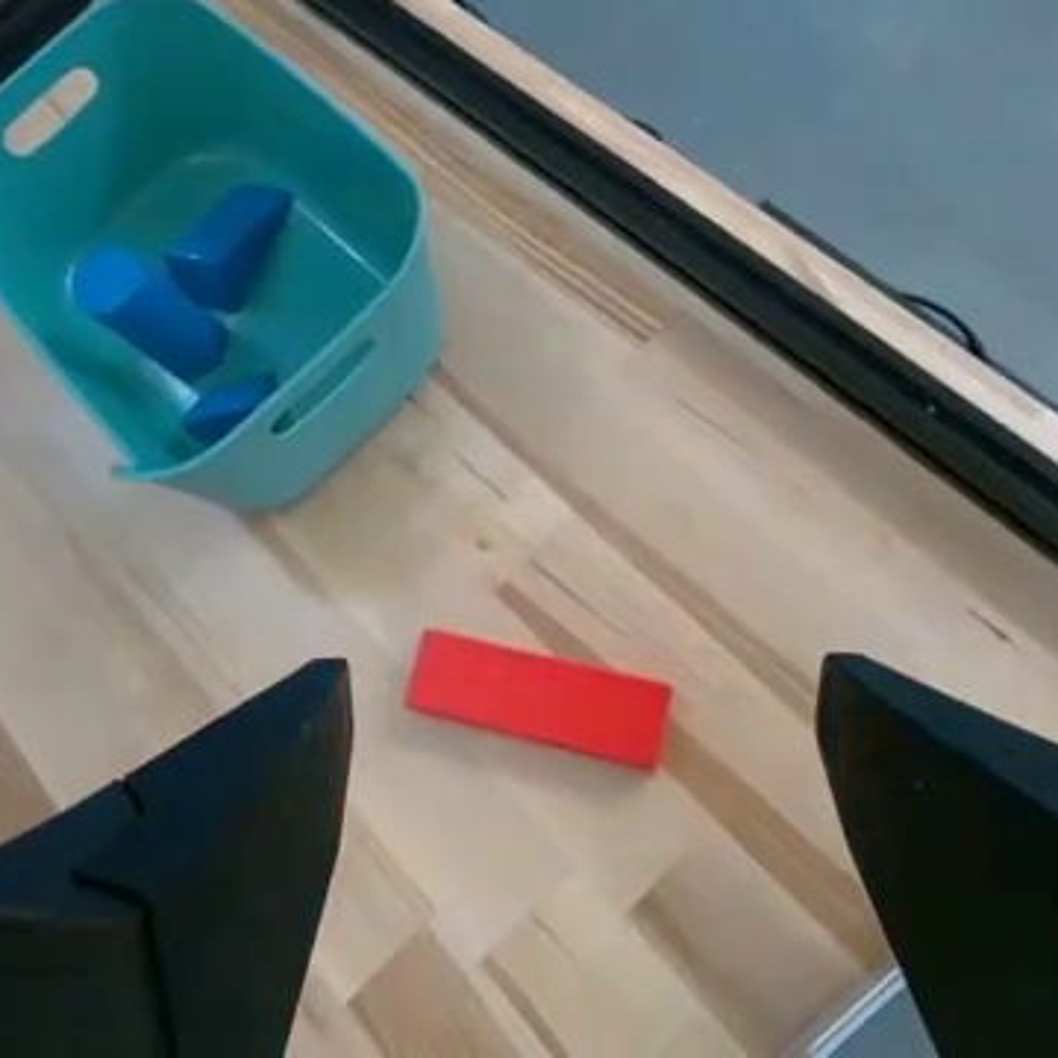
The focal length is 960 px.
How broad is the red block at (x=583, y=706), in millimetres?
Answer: 28 millimetres
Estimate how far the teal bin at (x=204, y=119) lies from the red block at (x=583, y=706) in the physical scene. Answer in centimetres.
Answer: 32.0 centimetres
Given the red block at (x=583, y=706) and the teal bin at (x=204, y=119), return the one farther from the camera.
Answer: the teal bin
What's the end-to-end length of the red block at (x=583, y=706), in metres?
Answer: 0.089 metres
